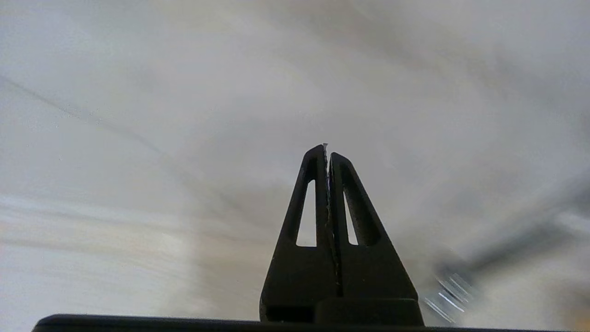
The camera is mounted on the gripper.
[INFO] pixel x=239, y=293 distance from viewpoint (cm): 30.4
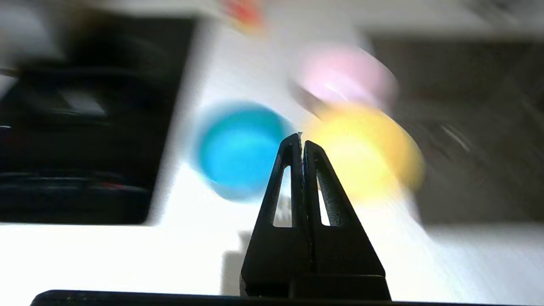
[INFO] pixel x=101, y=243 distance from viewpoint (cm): 30.2
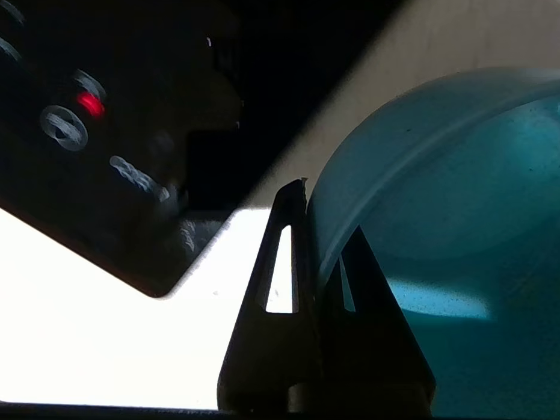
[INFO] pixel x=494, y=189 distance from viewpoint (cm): 15.4
